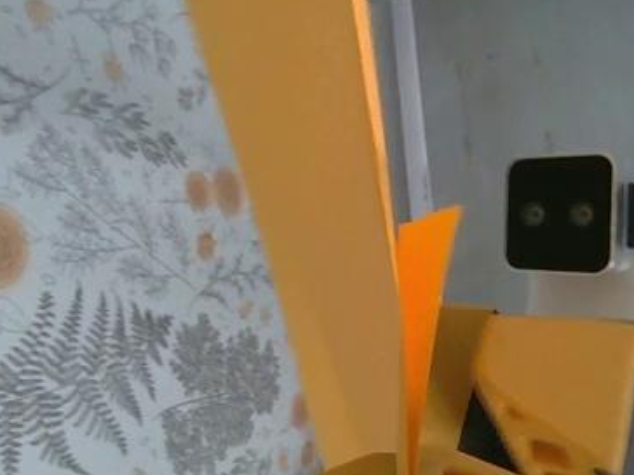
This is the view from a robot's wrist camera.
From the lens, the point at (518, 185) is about twenty-three centimetres away.
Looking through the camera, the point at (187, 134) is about forty-nine centimetres away.
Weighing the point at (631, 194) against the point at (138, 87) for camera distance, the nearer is the point at (631, 194).
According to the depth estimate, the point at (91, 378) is thirty-eight centimetres from the camera.
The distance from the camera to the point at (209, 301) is forty-nine centimetres.
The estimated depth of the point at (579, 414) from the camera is fourteen centimetres.
